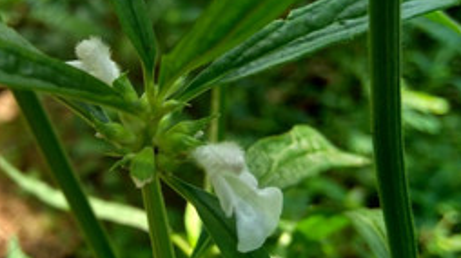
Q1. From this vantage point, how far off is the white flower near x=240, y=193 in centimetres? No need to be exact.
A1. 16 centimeters.

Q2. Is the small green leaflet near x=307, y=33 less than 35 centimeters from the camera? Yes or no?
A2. Yes.

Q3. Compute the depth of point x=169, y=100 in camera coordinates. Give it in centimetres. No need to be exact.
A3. 17 centimeters.

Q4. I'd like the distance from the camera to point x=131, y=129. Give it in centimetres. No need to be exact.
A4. 17 centimeters.

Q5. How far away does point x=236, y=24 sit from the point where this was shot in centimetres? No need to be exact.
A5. 14 centimeters.

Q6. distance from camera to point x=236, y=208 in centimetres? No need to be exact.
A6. 16 centimeters.

